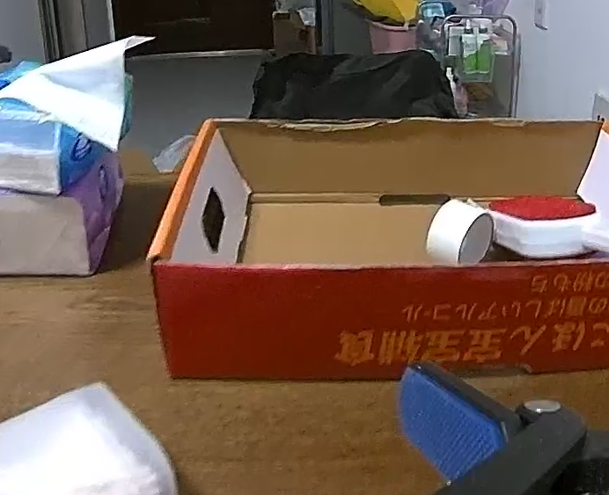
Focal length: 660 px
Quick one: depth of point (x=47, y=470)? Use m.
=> Close to 0.217 metres.
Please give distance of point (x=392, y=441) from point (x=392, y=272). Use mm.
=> Close to 77 millimetres.
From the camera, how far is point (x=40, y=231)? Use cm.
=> Roughly 39.7 centimetres from the viewpoint.
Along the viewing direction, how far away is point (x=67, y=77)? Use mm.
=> It's roughly 414 millimetres from the lens.
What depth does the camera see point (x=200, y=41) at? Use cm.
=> Somewhere near 442.3 centimetres.
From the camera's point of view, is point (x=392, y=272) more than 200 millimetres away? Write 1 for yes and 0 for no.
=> 1
